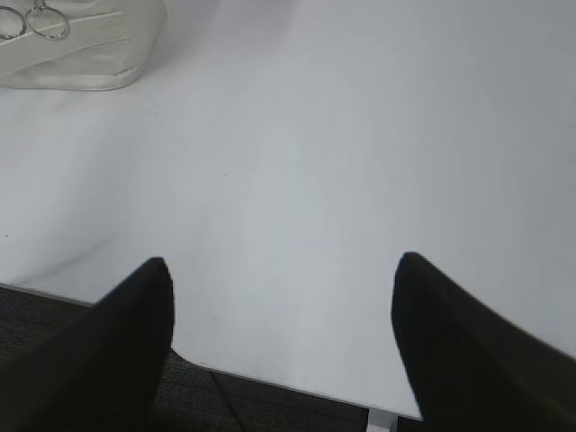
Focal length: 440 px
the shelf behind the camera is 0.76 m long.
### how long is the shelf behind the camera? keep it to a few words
0.76 m

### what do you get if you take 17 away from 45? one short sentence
45 minus 17 is 28.

### Need to know the nearer one: the table seen at (x=360, y=180) or pixel (x=363, y=347).
pixel (x=363, y=347)

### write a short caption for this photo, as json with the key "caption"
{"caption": "a mostly bare white surface with a pale object and metal rings in the top left corner"}

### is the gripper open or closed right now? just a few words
it's open

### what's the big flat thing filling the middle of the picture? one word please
table

